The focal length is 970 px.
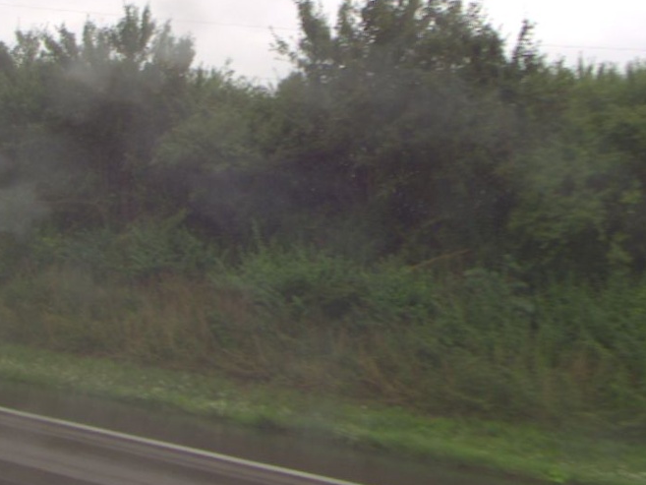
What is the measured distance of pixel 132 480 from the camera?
808 cm

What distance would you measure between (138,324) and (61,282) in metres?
2.85

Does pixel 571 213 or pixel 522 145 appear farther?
pixel 522 145

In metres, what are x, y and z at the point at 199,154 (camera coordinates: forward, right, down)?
(22.29, -2.88, -1.93)

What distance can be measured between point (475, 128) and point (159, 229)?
7.28 metres

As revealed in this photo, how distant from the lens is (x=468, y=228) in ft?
69.2

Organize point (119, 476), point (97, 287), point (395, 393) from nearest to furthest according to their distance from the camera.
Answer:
1. point (119, 476)
2. point (395, 393)
3. point (97, 287)

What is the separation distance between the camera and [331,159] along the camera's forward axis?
23030 millimetres

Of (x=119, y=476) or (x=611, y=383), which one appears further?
(x=611, y=383)

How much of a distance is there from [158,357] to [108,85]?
8271 mm

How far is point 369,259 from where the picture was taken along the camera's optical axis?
21.5 meters

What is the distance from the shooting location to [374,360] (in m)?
17.6

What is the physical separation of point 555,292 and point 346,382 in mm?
4179

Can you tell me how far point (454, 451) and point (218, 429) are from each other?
370cm

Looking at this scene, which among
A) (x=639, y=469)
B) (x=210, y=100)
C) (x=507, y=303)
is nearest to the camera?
(x=639, y=469)

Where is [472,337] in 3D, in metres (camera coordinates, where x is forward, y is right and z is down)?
(17.64, 2.58, 1.64)

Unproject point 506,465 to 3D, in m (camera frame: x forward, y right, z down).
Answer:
(13.07, 2.37, 2.83)

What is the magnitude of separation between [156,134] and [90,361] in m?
7.34

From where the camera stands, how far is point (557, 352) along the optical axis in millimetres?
17141

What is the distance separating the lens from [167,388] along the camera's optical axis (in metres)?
15.7

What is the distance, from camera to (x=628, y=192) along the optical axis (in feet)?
62.3

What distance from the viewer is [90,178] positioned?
24.3 metres

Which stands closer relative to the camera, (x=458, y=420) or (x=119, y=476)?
(x=119, y=476)
